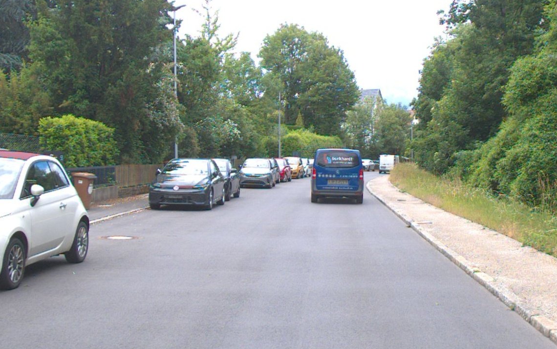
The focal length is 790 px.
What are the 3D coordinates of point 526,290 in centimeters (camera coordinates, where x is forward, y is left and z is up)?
(904, -289, -129)

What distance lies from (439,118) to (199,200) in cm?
2163

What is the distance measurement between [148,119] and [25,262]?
20.7 m

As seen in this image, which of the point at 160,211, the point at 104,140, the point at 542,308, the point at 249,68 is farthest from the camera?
the point at 249,68

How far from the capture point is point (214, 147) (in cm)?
4614

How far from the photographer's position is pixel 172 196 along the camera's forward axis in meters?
22.7

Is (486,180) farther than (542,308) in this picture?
Yes

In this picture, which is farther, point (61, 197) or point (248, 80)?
point (248, 80)

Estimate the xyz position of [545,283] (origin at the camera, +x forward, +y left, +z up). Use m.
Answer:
(9.47, -3.26, -1.28)

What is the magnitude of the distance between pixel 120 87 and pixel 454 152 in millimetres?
19673

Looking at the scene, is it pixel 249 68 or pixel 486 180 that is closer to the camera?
pixel 486 180

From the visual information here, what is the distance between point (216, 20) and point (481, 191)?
156ft

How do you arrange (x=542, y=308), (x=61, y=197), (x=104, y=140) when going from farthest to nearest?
(x=104, y=140)
(x=61, y=197)
(x=542, y=308)

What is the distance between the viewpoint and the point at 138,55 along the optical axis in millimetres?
26678

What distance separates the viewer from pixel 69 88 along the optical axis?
86.9 feet

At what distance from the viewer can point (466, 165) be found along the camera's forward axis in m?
34.7

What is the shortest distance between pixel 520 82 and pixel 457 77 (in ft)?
63.4

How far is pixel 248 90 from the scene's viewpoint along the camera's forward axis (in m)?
61.7

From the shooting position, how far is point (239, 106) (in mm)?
53362

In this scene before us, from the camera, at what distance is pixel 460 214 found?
2095cm

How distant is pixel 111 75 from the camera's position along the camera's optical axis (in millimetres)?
27265

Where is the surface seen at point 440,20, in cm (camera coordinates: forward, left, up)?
(4032, -839, 761)

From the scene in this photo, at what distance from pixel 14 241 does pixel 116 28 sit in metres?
18.0
